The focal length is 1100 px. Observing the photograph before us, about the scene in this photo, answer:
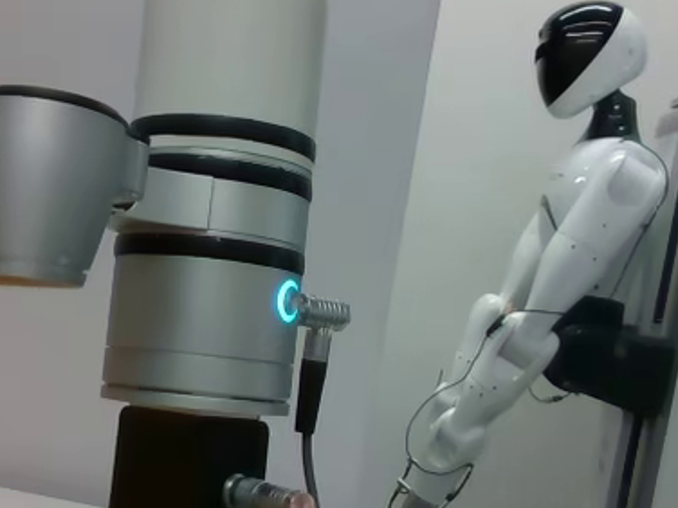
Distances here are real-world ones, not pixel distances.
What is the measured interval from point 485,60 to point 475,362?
832mm

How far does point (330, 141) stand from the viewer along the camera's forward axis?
79.1 cm

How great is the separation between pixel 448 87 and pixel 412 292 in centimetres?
46.4

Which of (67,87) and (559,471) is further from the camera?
(559,471)

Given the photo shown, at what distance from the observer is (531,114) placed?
247.9 cm

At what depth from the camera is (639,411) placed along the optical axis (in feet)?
6.460

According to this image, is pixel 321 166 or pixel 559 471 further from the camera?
pixel 559 471

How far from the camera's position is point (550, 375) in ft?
6.625

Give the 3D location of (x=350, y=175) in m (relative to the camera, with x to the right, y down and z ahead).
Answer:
(0.008, -0.056, 0.793)

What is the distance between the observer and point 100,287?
2.626ft

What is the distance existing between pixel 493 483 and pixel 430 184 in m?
0.684

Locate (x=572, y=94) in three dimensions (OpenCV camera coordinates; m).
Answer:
(0.413, -0.284, 2.029)

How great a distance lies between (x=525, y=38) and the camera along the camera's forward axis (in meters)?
2.457

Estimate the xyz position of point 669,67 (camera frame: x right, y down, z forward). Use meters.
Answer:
(0.692, -0.392, 2.426)

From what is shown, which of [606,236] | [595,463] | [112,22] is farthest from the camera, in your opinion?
[595,463]

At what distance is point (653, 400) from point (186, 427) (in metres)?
1.759

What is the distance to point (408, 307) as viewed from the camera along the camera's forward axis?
252.1cm

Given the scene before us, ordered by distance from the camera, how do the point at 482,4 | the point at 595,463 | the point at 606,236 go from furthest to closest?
the point at 482,4 → the point at 595,463 → the point at 606,236

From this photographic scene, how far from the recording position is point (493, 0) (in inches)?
96.00

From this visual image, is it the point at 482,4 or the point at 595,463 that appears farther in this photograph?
the point at 482,4

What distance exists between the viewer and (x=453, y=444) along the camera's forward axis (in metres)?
1.900

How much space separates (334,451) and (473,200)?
1.749m

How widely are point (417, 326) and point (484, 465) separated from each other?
343 mm
